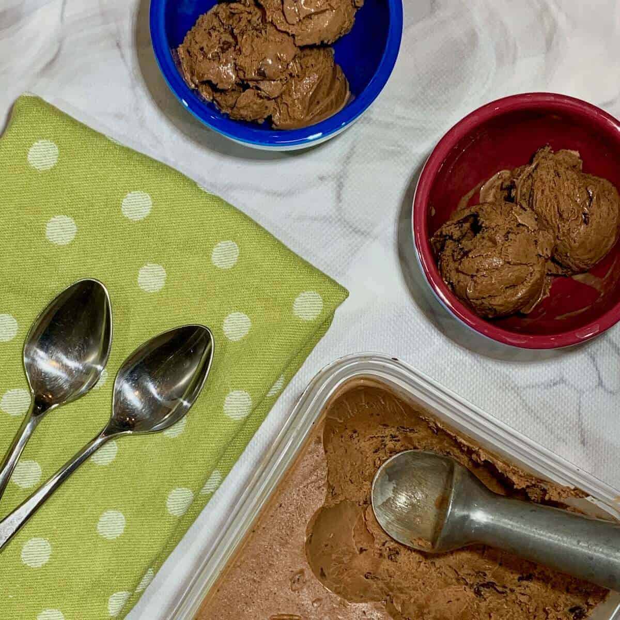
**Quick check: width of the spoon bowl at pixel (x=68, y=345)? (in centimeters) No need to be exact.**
~3cm.

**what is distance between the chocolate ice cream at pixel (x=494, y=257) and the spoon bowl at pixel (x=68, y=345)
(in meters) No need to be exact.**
~0.16m.

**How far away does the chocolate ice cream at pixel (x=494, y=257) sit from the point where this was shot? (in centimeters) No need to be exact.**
~38cm.

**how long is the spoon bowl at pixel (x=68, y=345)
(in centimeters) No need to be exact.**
~5cm.

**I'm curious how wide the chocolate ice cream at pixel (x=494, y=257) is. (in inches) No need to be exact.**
~2in.

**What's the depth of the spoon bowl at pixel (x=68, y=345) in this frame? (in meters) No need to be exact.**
~0.39m.

